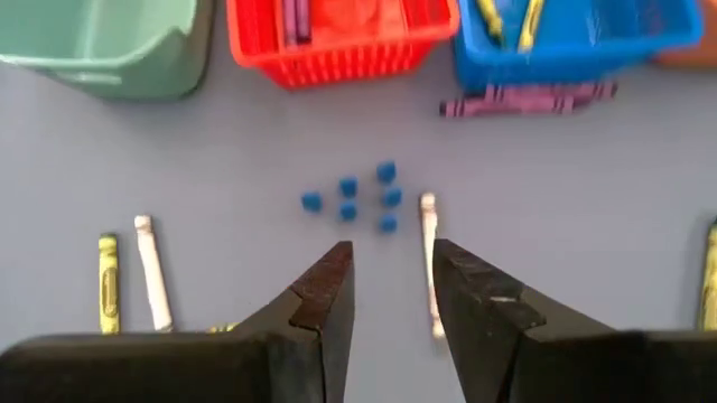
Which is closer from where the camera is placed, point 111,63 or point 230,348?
point 230,348

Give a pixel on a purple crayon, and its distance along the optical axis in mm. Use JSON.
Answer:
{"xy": [527, 101], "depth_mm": 219}

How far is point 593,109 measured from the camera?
0.224 metres

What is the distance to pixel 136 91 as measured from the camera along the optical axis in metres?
0.212

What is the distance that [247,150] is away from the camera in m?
0.226

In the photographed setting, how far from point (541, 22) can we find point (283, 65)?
169 millimetres

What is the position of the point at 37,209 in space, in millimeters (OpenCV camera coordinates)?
(-199, 5, 224)

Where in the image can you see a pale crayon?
[431,263]

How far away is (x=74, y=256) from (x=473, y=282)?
0.791 feet

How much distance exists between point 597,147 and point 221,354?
24.9 cm

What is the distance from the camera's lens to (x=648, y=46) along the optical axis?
170 mm

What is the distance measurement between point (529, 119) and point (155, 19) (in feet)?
0.827

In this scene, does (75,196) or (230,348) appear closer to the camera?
(230,348)

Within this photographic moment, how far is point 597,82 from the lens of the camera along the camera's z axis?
0.221 meters

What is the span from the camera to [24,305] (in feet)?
0.698

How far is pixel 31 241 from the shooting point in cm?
22.0

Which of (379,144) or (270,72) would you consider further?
(379,144)

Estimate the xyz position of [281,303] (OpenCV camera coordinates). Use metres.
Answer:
(-0.014, 0.019, 0.069)

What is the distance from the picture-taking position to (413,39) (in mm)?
176
